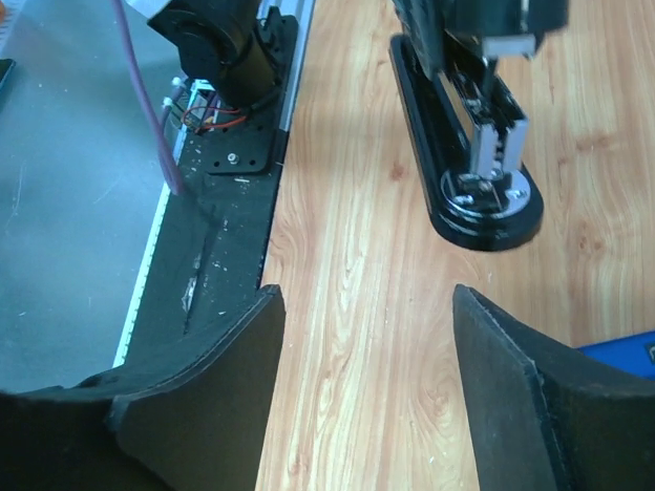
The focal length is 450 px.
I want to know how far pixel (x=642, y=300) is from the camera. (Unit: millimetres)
It's roughly 305 millimeters from the lens.

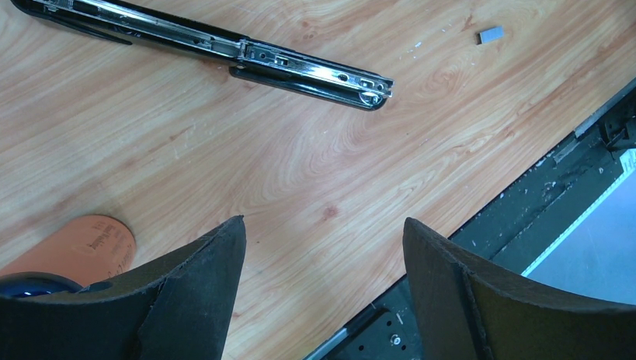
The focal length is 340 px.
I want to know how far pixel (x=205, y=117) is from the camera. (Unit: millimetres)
It's roughly 285 millimeters from the lens.

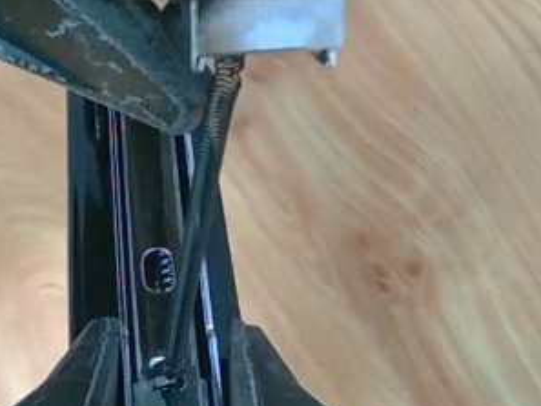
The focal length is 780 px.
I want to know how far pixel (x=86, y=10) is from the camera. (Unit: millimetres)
It's roughly 84 millimeters from the lens.

